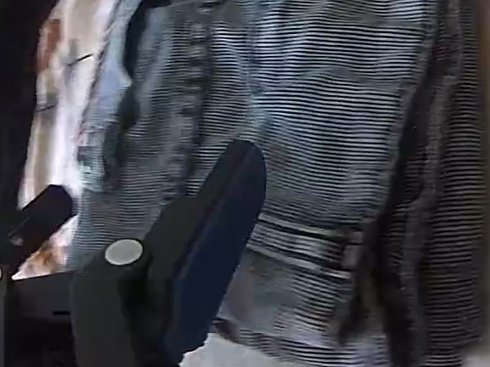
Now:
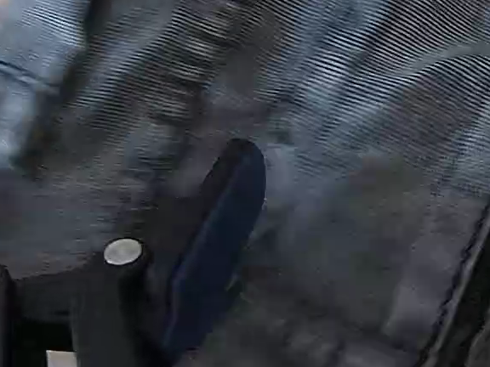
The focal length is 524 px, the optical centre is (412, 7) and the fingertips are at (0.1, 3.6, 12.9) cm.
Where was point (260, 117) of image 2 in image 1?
[241, 84]
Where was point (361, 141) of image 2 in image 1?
[301, 68]
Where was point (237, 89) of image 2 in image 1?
[225, 70]
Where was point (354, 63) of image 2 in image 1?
[283, 10]
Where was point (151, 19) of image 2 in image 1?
[163, 45]
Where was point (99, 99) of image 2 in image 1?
[145, 116]
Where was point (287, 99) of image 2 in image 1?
[251, 61]
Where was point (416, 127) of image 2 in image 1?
[337, 41]
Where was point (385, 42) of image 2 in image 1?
out of view
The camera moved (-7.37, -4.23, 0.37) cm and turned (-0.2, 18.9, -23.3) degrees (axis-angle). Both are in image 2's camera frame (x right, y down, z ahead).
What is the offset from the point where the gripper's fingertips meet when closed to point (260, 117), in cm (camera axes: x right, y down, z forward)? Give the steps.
In image 1: (241, 84)
Lens distortion: small
Without the rotation = (241, 84) rotated by (0.2, -18.9, 23.3) degrees = (1, -31)
Shift in x = 1 - 260 = -259 px
Pixels from centre = 1 - 412 = -411 px
Depth = (focal length * move right - pixels from centre * move ahead) / shift = (524 * (-7.37) - (-411) * 0.37) / (-259) = (-3861.88 - (-152.07)) / (-259) = -3709.81 / (-259) = 14.3 cm
Right of the camera ~ -4.3 cm
Down from the camera ~ 3.2 cm
From the fingertips = (right, down, depth) - fingertips = (-4.3, 3.2, 14.3) - (0.1, 3.6, 12.9) = (-4.4, -0.4, 1.4) cm
Between the fingers? maybe
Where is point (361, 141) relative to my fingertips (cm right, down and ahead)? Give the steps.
In image 1: (301, 68)
Lens distortion: small
Without the rotation = (301, 68) rotated by (0.2, -18.9, 23.3) degrees = (86, -19)
Shift in x = 86 - 361 = -275 px
Pixels from centre = 86 - 412 = -326 px
Depth = (focal length * move right - pixels from centre * move ahead) / shift = (524 * (-7.37) - (-326) * 0.37) / (-275) = (-3861.88 - (-120.62)) / (-275) = -3741.26 / (-275) = 13.6 cm
Right of the camera = (x - centre x) * depth / focal length = (361 - 412) * 13.6 / 524 = -1.3 cm
Down from the camera = (y - centre y) * depth / focal length = (141 - 7) * 13.6 / 524 = 3.5 cm
From the fingertips = (right, down, depth) - fingertips = (-1.3, 3.5, 13.6) - (0.1, 3.6, 12.9) = (-1.4, -0.1, 0.7) cm
Between the fingers? maybe
